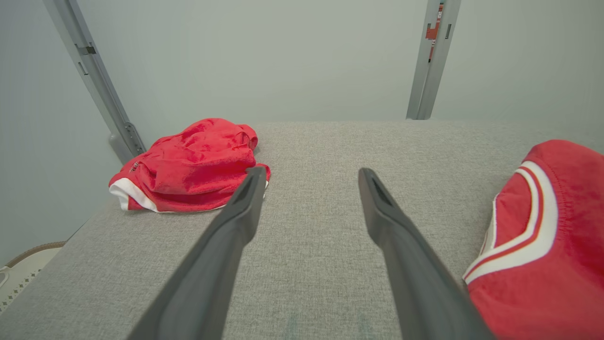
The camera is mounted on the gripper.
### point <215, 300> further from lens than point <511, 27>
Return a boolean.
false

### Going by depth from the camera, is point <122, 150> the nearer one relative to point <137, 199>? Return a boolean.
false

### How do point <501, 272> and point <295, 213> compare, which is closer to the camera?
point <501, 272>

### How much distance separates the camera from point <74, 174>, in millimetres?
approx. 585 mm

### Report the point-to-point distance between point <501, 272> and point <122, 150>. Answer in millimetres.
approx. 928 mm

